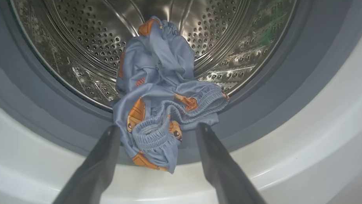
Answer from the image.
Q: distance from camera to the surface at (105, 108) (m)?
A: around 0.253 meters
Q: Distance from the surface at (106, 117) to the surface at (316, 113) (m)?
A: around 0.250 meters
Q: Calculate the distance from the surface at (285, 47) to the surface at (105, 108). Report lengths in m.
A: around 0.231 meters
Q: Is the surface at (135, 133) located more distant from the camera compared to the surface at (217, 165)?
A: yes
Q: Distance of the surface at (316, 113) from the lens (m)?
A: around 0.223 meters
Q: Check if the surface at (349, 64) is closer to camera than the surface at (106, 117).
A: yes
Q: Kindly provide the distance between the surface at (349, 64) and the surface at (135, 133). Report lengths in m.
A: around 0.219 meters
